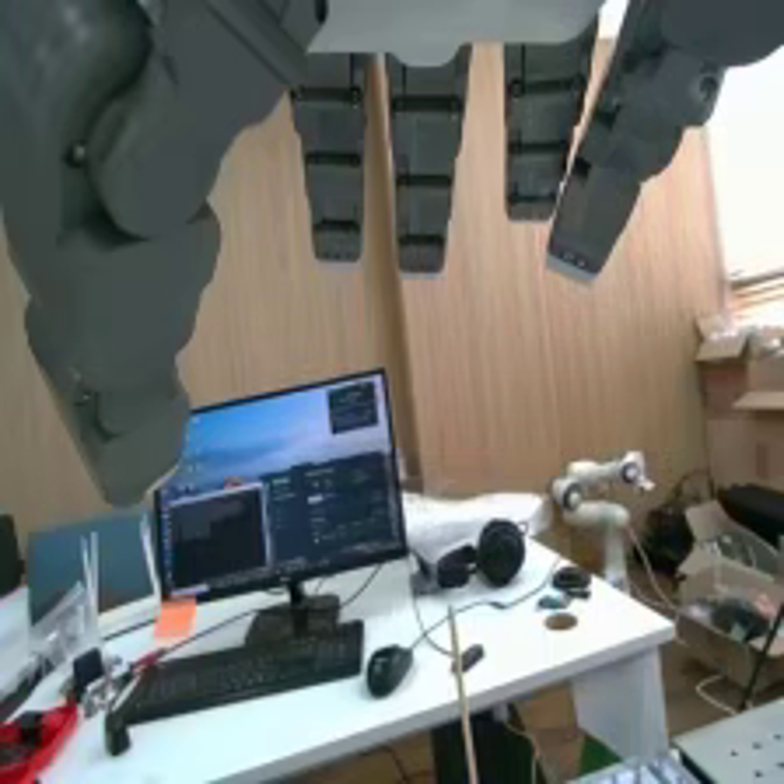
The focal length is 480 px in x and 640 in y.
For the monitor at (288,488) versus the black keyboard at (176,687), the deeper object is the monitor.
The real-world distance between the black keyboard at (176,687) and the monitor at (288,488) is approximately 357 mm.
